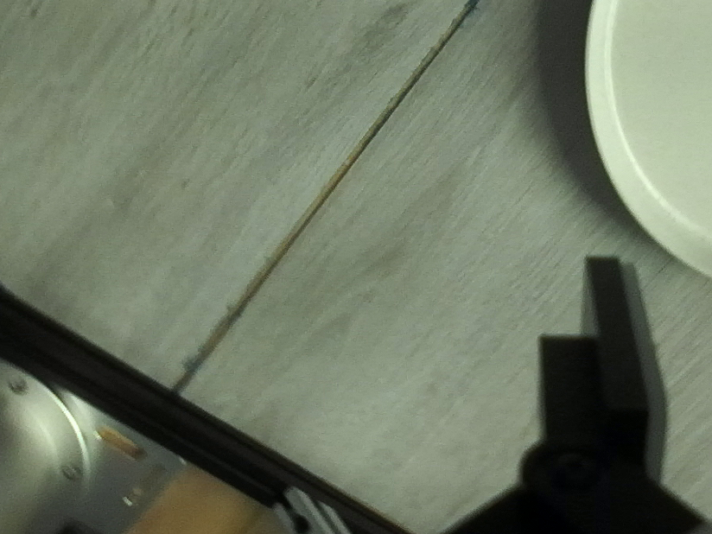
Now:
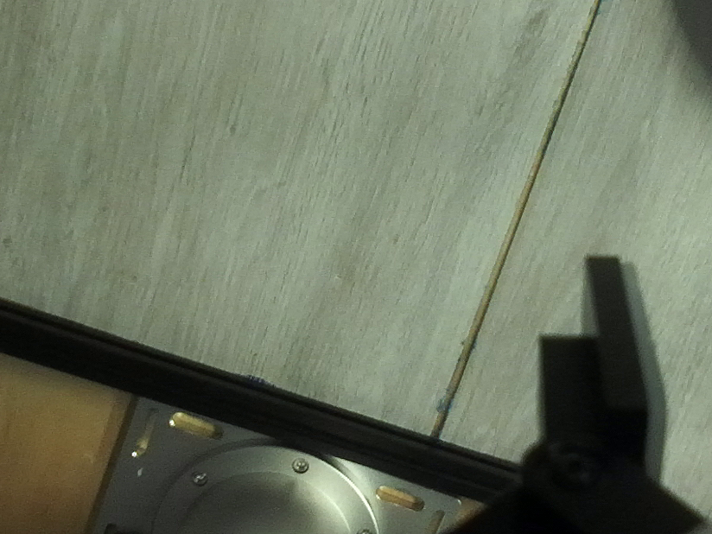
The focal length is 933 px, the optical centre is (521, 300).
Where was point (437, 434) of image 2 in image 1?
[178, 389]
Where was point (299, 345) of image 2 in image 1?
[50, 259]
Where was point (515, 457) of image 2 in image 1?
[255, 433]
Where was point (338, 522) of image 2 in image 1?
[44, 452]
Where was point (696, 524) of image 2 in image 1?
on the gripper
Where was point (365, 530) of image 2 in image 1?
[73, 466]
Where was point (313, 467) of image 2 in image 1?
[31, 390]
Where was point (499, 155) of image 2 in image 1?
[319, 134]
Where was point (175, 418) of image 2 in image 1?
out of view
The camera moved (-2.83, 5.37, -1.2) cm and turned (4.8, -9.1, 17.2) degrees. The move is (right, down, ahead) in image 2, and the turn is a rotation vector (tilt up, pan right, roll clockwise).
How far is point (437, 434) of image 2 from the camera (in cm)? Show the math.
Same point in image 1: (178, 389)
Lens distortion: small
Without the rotation = (178, 389) rotated by (-4.8, 9.1, -17.2) degrees = (384, 536)
Shift in y = 536 - 434 = 102 px
Pixels from centre = 536 - 300 = 236 px
Depth = (focal length · move down - pixels from centre · move ahead) / shift = (933 · 5.37 - 236 · (-1.2)) / 102 = (5010.21 - (-283.2)) / 102 = 5293.41 / 102 = 51.9 cm
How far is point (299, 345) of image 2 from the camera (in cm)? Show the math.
Same point in image 1: (50, 259)
Lens distortion: small
Without the rotation = (50, 259) rotated by (-4.8, 9.1, -17.2) degrees = (239, 448)
Shift in y = 448 - 345 = 103 px
Pixels from centre = 448 - 300 = 148 px
Depth = (focal length · move down - pixels from centre · move ahead) / shift = (933 · 5.37 - 148 · (-1.2)) / 103 = (5010.21 - (-177.6)) / 103 = 5187.81 / 103 = 50.4 cm
